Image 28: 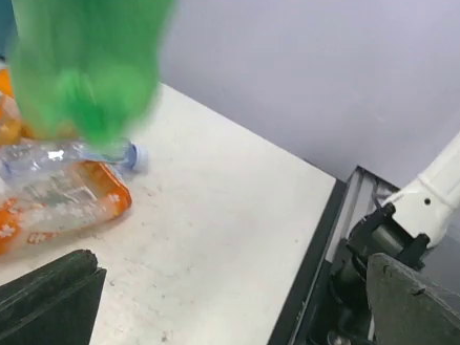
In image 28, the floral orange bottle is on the left.
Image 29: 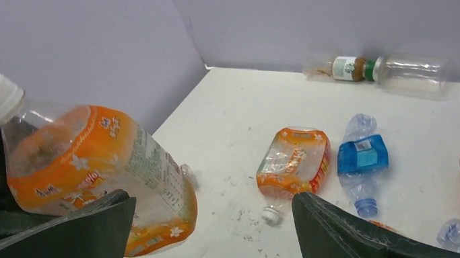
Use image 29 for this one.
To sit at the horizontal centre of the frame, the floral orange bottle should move right.
